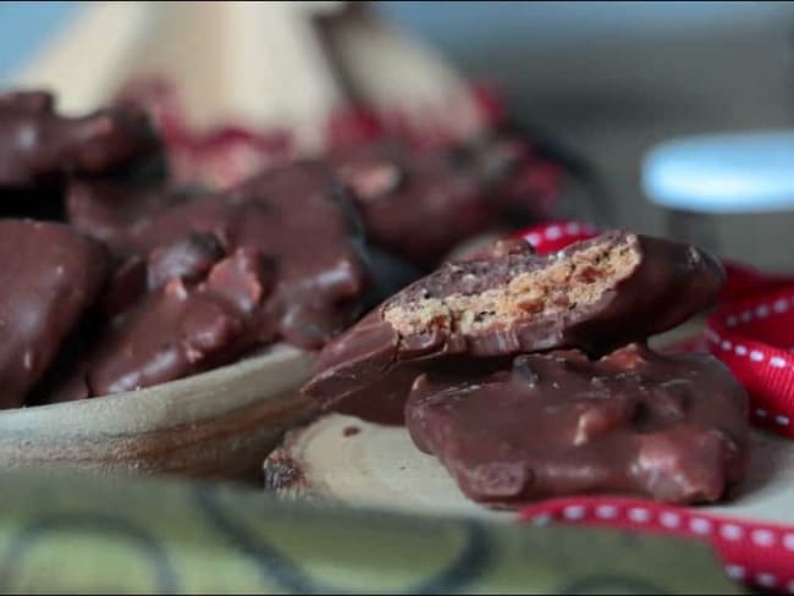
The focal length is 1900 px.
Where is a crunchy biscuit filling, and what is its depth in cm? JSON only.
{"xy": [523, 293], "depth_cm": 31.9}
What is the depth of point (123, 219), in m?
0.391
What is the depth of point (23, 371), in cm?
34.1
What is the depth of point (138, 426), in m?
0.340
